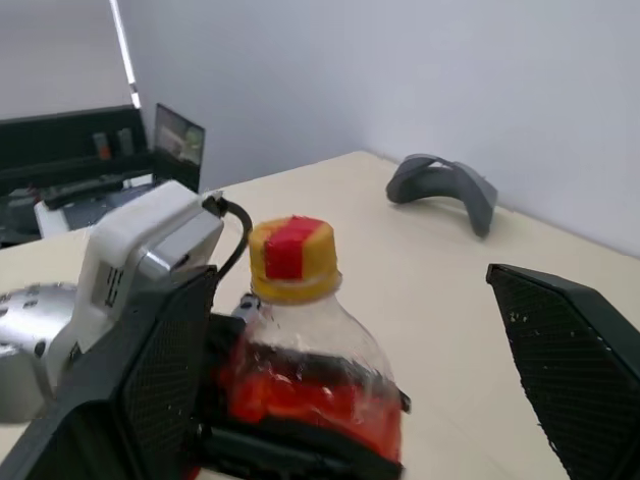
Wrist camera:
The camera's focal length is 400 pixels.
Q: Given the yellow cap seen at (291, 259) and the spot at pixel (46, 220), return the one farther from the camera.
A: Probably the spot at pixel (46, 220).
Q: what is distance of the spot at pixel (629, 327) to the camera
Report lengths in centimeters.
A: The spot at pixel (629, 327) sits about 6.9 cm away.
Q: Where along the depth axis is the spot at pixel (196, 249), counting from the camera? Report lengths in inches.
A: Depth: 5.4 in.
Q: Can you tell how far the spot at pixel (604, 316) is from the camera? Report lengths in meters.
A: Around 0.071 m.
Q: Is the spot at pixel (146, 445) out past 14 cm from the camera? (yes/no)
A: no
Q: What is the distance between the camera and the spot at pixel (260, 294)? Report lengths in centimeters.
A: 12.5 cm.
